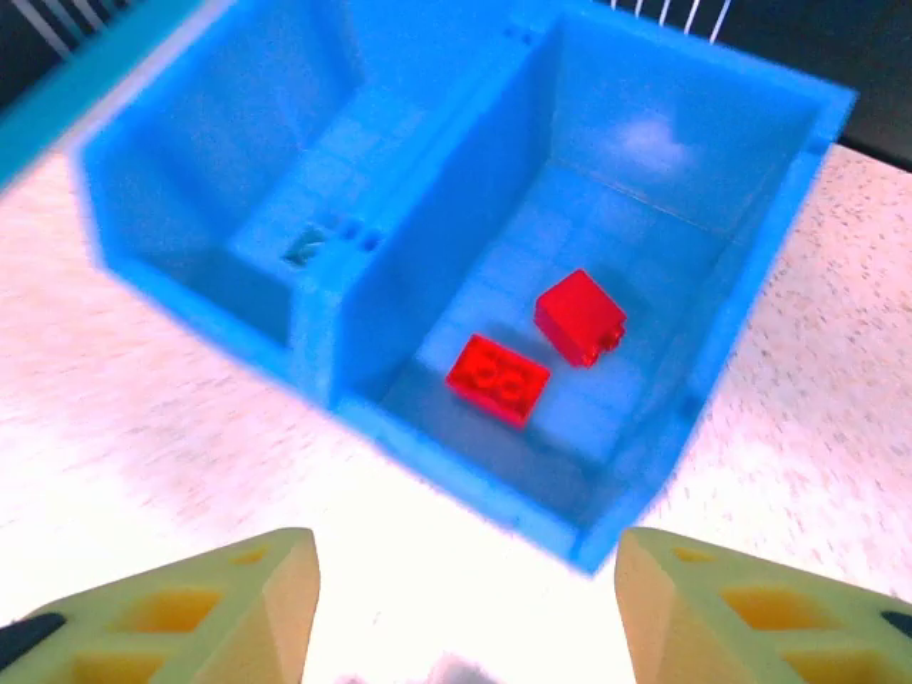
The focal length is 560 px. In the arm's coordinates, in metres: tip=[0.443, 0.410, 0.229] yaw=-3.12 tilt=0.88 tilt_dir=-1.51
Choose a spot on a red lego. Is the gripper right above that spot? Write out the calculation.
Red lego: pixel (577, 317)
Spot straight below the gripper: (486, 582)
Offset right in the picture: about 0.054 m
Offset up in the picture: about 0.130 m
Picture right, in the arm's axes = (cos(yaw), sin(yaw)) = (cos(-3.12), sin(-3.12)) = (-1.000, -0.022)
Picture up, in the arm's axes = (-sin(yaw), cos(yaw)) = (0.022, -1.000)
Move = offset right * picture right + offset up * picture up = 0.054 * (-1.000, -0.022) + 0.130 * (0.022, -1.000) = (-0.051, -0.131) m
Target = tip + move = (0.443, 0.410) + (-0.051, -0.131) = (0.392, 0.279) m
Length of the move = sqrt((-0.051)^2 + (-0.131)^2) = 0.141 m
Lined up (within 0.02 m)? 0.141 >= 0.02, so no
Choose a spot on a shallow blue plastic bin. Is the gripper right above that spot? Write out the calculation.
Shallow blue plastic bin: pixel (606, 143)
Spot straight below the gripper: (486, 582)
Offset right in the picture: about 0.079 m
Offset up in the picture: about 0.239 m
Picture right, in the arm's axes = (cos(yaw), sin(yaw)) = (cos(-3.12), sin(-3.12)) = (-1.000, -0.022)
Picture up, in the arm's axes = (-sin(yaw), cos(yaw)) = (0.022, -1.000)
Move = offset right * picture right + offset up * picture up = 0.079 * (-1.000, -0.022) + 0.239 * (0.022, -1.000) = (-0.074, -0.241) m
Target = tip + move = (0.443, 0.410) + (-0.074, -0.241) = (0.369, 0.169) m
Length of the move = sqrt((-0.074)^2 + (-0.241)^2) = 0.252 m
Lined up (within 0.02 m)? 0.252 >= 0.02, so no
